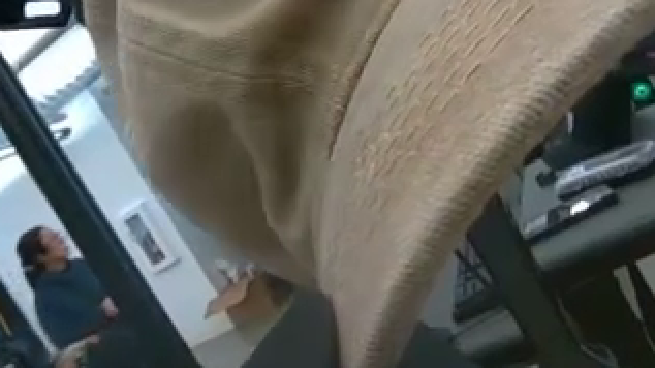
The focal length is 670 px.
Can you tell how far the spot at column 269, row 104 is from the camera? Tell me briefly. The depth of the spot at column 269, row 104 is 0.138 m.
What's the range from the camera to the spot at column 44, row 7? Tell me briefly. The spot at column 44, row 7 has a depth from the camera of 0.292 m.
Guess how far the spot at column 58, row 185 is from the lens. Tell me briefly. From the lens, the spot at column 58, row 185 is about 0.679 m away.
